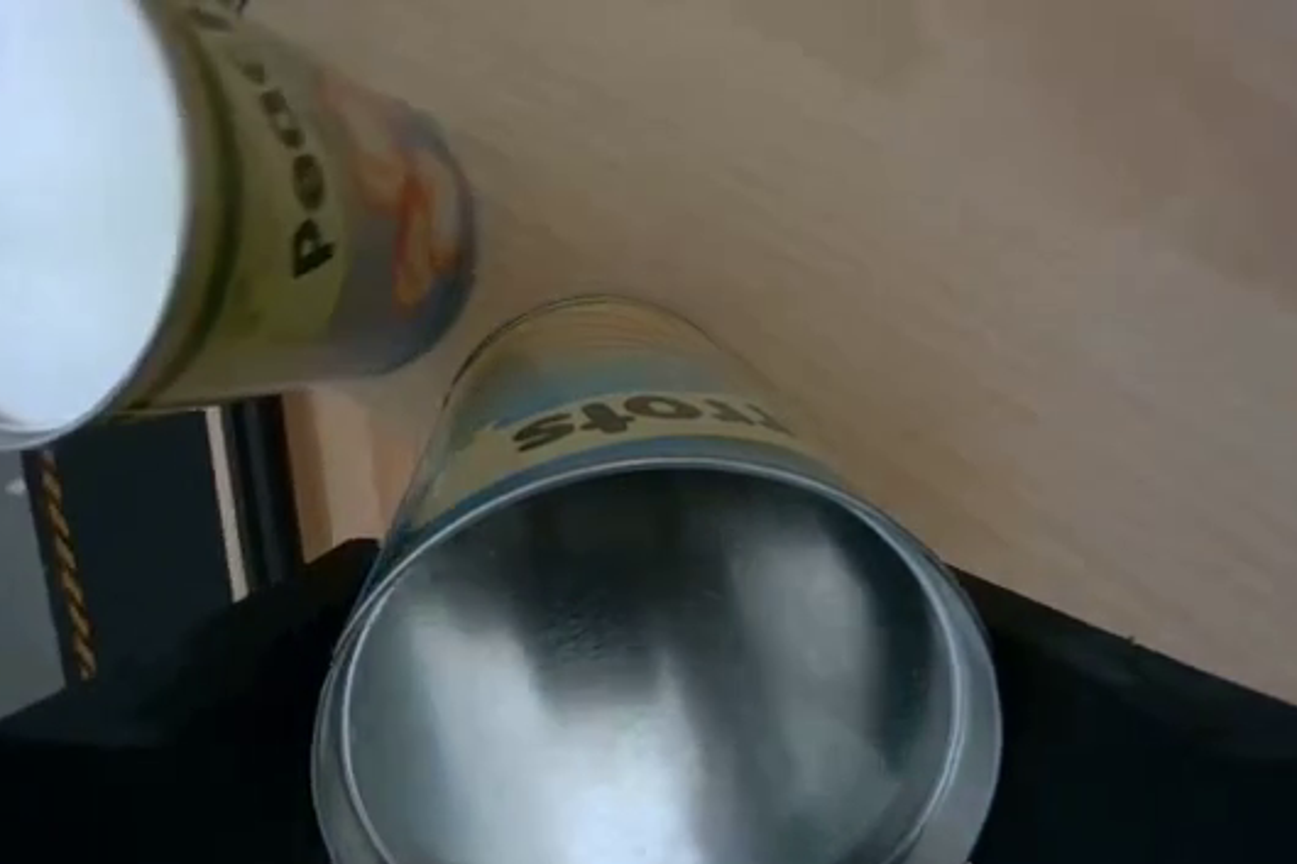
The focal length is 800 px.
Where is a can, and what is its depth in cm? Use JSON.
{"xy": [661, 688], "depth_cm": 9.1}
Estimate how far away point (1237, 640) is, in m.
0.158
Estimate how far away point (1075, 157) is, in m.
0.150
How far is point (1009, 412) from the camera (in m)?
0.159
